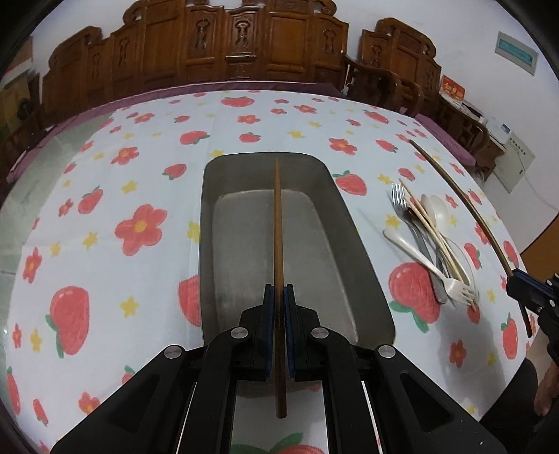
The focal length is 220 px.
How far does the camera sit from the point at x=335, y=349 in metres?
=> 0.069 metres
Is the point at x=264, y=388 nearer to the point the photo was taken from than the point at x=254, y=246? True or false?
=> true
Depth reading at the point at x=449, y=140 in metres?
=> 0.832 metres
Nearer to camera: the point at x=441, y=211, or the point at x=154, y=248?
=> the point at x=154, y=248
Camera-to-point at x=311, y=276 range in metres?
=> 0.196 metres
Distance of the point at x=154, y=248 relative to the point at x=311, y=276 in metres?
=> 0.160 metres
